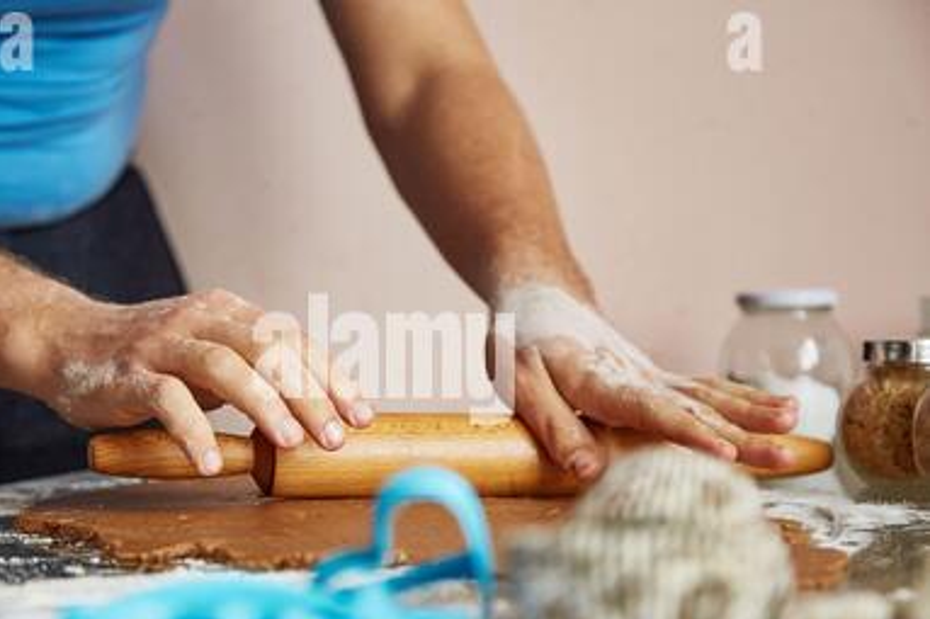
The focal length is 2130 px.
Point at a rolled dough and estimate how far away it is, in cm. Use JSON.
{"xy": [295, 527], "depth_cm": 98.6}
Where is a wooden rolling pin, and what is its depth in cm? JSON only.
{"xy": [394, 452], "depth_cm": 108.6}
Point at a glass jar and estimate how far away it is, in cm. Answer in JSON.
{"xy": [792, 353], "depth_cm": 137.8}
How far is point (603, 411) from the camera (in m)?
1.114
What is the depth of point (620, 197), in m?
1.614
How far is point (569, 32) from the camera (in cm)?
161.0
